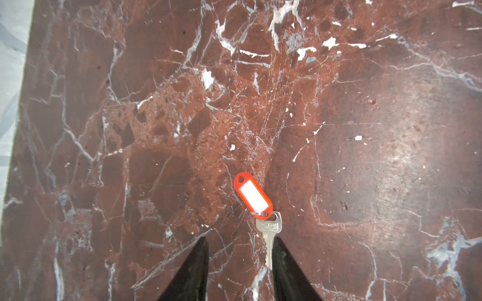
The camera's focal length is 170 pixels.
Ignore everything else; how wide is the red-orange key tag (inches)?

0.9 inches

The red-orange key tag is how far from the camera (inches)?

6.6 inches

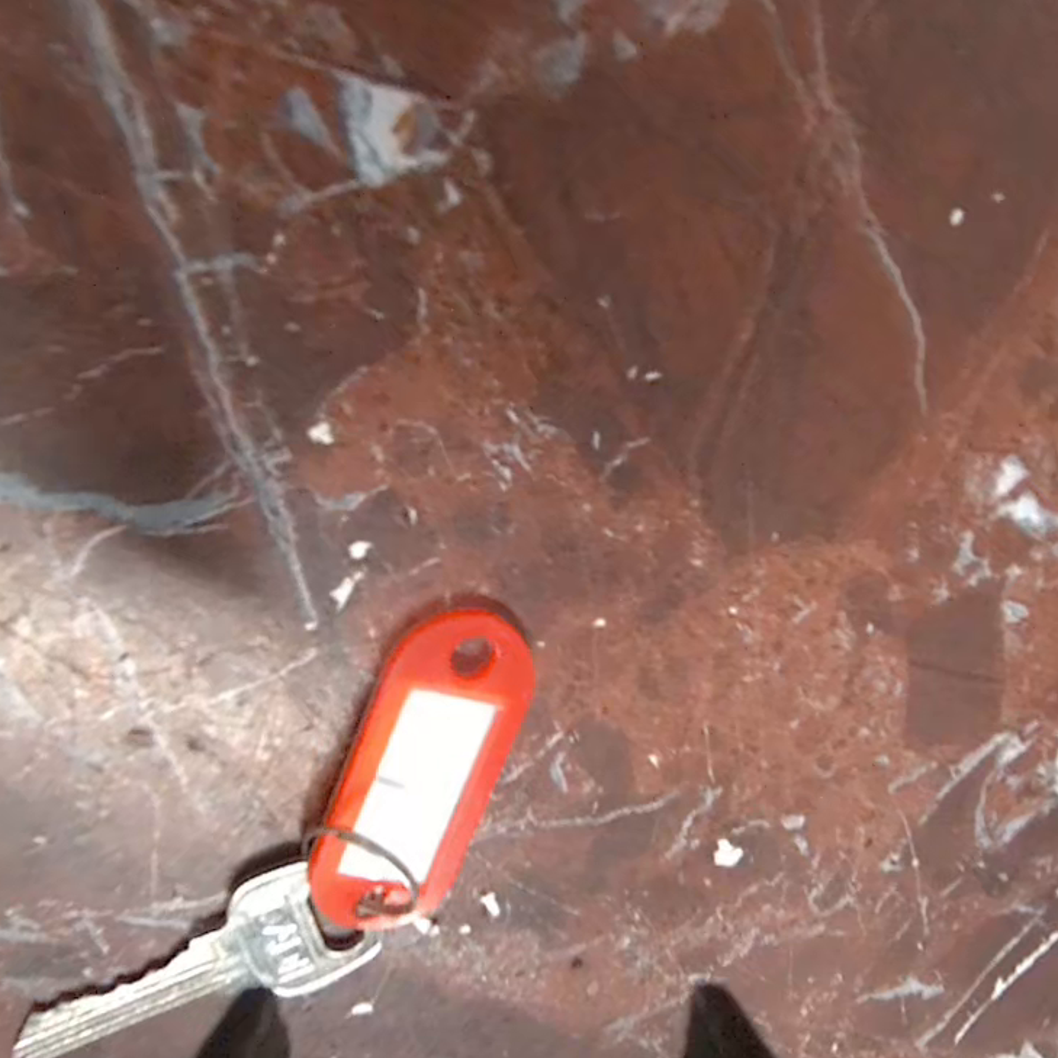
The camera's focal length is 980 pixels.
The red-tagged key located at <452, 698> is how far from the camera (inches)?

5.3 inches

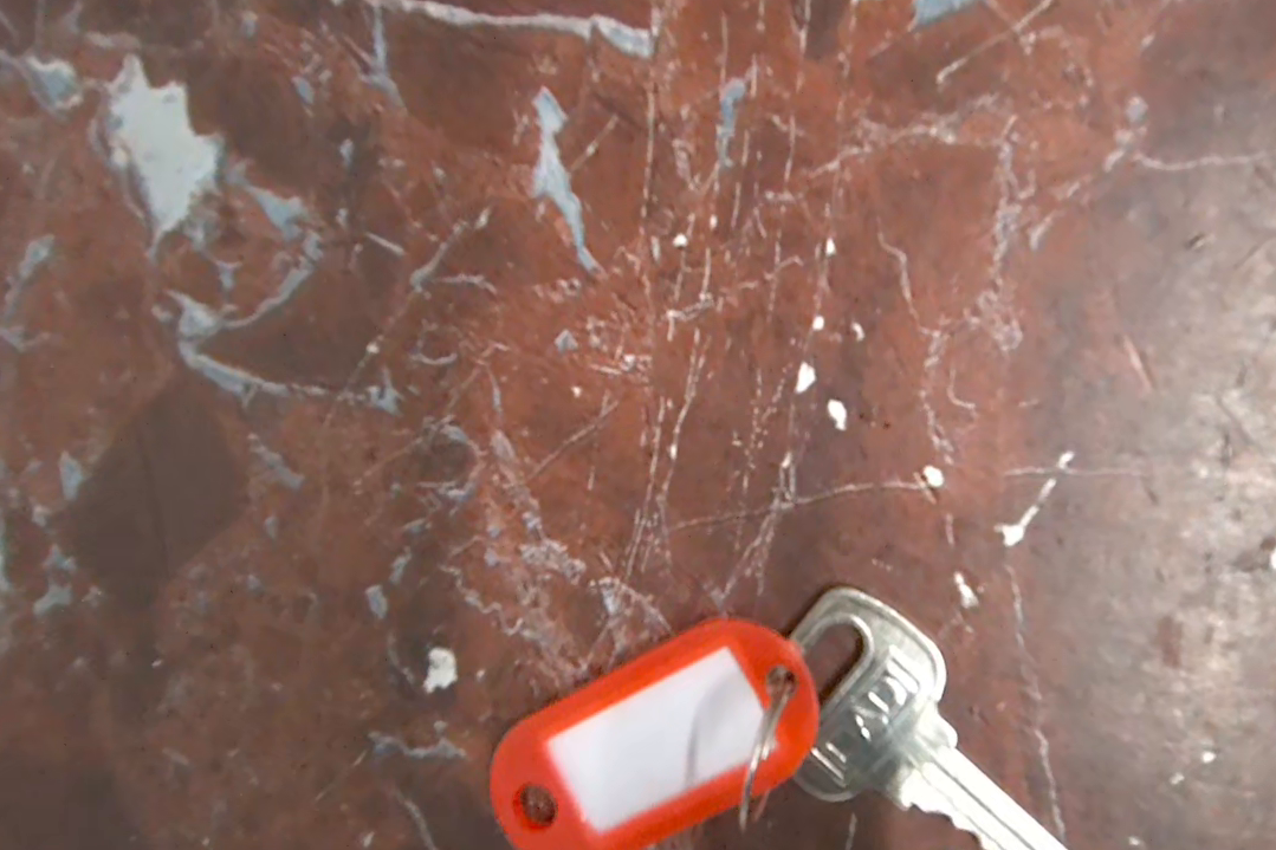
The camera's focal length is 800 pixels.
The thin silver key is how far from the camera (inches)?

4.2 inches

